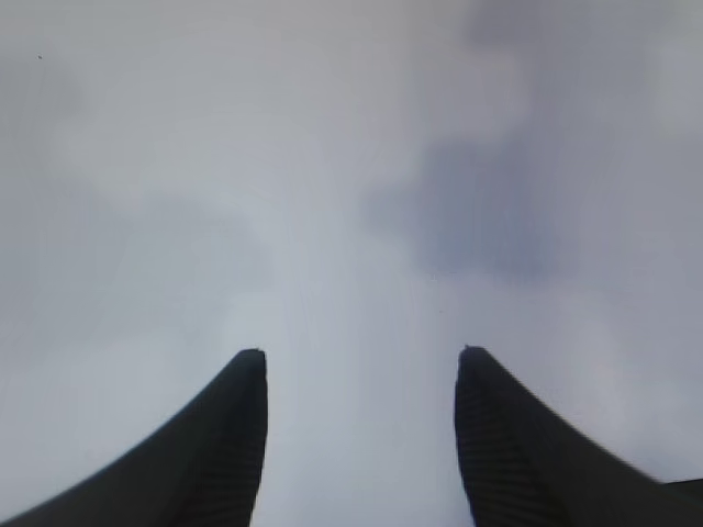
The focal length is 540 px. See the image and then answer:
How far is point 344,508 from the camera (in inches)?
10.11

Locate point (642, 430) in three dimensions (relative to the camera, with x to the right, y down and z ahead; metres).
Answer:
(0.138, 0.088, 0.259)

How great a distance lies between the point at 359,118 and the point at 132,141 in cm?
11.1

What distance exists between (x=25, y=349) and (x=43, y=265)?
4.1cm

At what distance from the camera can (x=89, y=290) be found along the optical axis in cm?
26.1

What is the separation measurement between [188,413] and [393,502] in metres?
0.197

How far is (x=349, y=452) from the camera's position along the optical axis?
10.15 inches

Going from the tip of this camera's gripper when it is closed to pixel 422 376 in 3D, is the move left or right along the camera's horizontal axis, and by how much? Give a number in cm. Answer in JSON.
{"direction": "right", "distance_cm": 3.2}

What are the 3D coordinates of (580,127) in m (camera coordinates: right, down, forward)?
(0.112, -0.058, 0.267)

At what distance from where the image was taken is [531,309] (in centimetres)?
26.1

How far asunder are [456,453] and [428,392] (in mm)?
31

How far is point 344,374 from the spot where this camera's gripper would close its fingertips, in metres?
0.142

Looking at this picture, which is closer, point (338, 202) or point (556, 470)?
point (556, 470)

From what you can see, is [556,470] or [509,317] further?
[509,317]

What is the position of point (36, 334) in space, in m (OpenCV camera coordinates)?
(-0.150, 0.042, 0.260)

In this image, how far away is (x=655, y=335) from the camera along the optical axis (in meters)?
0.261

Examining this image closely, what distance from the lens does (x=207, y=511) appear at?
76 mm

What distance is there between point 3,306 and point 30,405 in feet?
0.159

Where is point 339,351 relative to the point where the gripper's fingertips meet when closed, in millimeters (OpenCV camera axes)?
(-8, 19, 139)

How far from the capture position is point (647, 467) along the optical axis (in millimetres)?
258

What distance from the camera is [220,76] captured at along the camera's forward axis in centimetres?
26.7

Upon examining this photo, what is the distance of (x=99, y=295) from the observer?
0.855ft

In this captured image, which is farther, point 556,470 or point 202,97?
point 202,97

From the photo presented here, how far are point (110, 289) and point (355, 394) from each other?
0.128 metres

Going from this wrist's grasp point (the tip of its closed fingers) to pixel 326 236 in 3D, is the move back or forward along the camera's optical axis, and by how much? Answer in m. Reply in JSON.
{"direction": "forward", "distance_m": 0.142}
